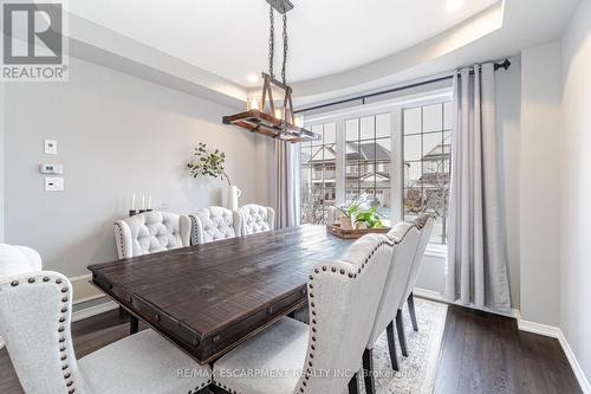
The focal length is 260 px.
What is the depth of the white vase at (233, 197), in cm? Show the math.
Edges: (234, 185), (233, 210)
True size ≈ 35.1 cm
Size in the image = √((234 − 233)² + (210 − 185)²) = 25 px
Depth = focal length × true size / size in the image = 260 × 35.1 / 25 = 365.0 cm
